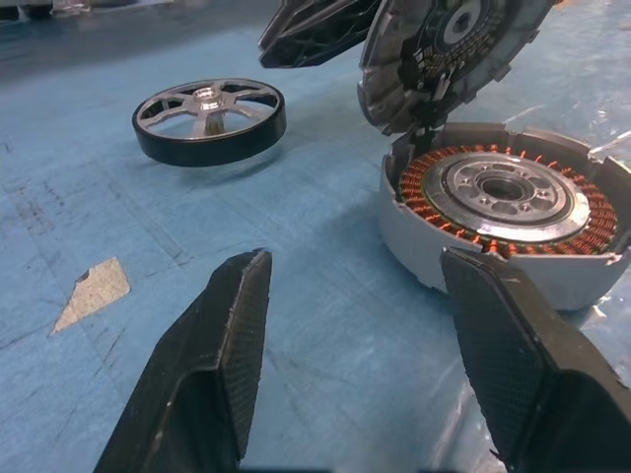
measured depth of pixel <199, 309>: 73 millimeters.
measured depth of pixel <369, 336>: 133 millimeters.
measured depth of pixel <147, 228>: 179 millimeters.
